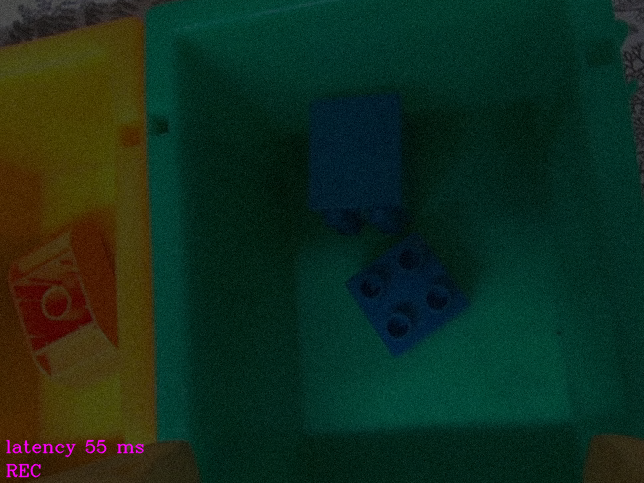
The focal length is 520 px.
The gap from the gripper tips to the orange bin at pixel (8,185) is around 8.4 inches.
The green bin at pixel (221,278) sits 3.1 inches from the gripper's fingertips.
